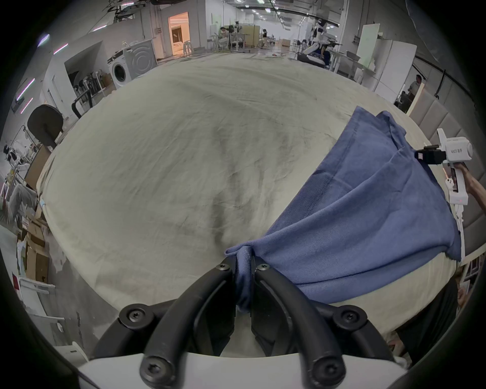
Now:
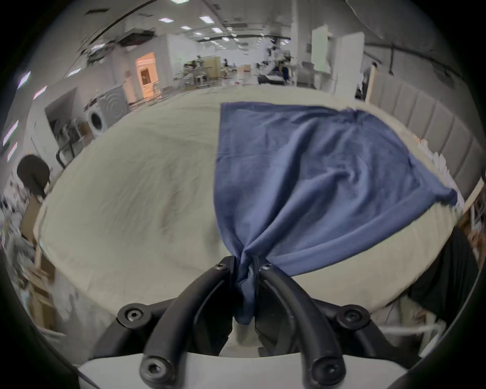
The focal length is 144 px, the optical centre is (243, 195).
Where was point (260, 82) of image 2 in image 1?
[299, 60]
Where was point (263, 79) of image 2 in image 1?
[303, 58]
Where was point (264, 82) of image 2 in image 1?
[304, 61]
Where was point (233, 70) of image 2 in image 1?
[270, 42]
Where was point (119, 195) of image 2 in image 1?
[145, 158]
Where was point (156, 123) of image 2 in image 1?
[193, 79]
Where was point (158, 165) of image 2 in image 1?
[202, 128]
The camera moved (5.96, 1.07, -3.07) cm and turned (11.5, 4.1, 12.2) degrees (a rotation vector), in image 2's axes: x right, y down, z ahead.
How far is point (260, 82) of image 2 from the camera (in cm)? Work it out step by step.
Match in image 1: (299, 60)
Lens distortion: too large to triangulate
Estimated depth ~ 302.8 cm
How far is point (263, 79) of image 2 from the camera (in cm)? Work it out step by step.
Match in image 1: (303, 58)
Lens distortion: too large to triangulate
Estimated depth ~ 293.8 cm
